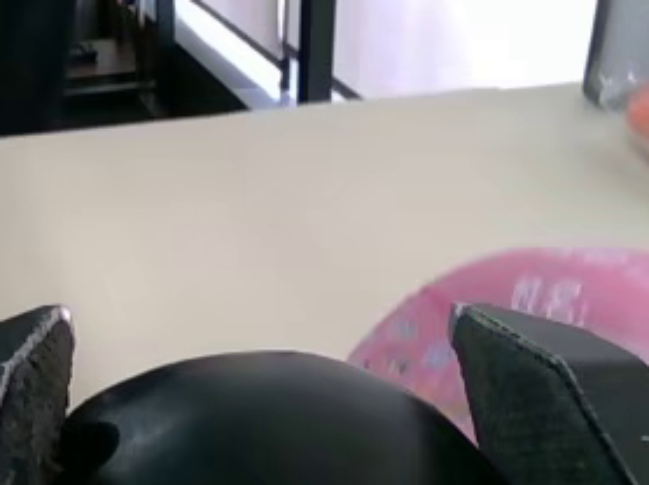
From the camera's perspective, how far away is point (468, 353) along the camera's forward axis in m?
0.097

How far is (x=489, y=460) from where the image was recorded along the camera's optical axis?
0.092m

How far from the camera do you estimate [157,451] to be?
0.077 meters

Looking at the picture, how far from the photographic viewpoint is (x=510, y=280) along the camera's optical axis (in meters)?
0.319

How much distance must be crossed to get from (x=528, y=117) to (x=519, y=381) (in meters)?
0.787

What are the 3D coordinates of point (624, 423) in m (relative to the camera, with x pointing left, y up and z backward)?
(-0.022, -0.014, -0.072)

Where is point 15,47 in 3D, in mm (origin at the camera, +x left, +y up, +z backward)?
(413, 262, -1185)

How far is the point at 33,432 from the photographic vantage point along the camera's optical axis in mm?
76

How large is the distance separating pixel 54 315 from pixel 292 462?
0.030 m

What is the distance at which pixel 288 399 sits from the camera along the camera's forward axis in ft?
0.272

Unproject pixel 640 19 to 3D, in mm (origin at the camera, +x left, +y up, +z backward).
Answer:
(-262, 187, -825)

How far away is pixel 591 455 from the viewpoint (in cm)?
7.2

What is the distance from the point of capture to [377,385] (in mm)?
90

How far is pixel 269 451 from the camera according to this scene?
0.251 ft
